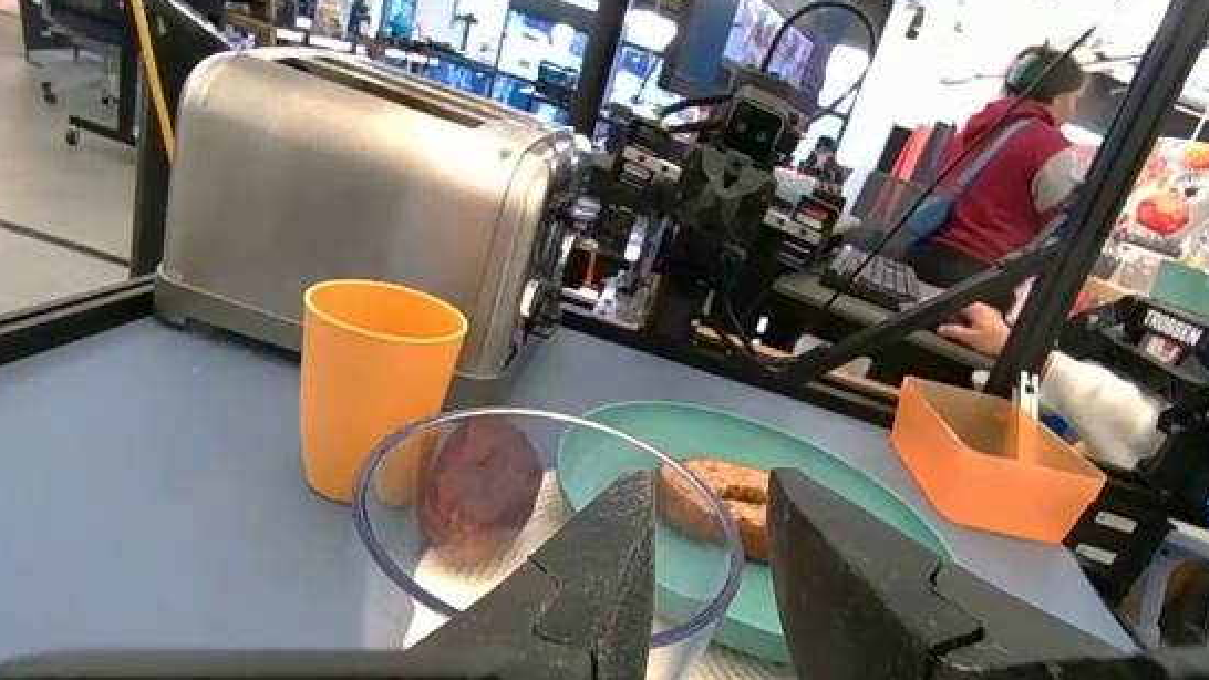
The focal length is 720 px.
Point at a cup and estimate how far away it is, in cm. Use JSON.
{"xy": [379, 402], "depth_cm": 35.3}
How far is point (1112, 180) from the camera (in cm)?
66.8
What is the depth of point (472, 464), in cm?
19.4
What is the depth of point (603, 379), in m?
0.656
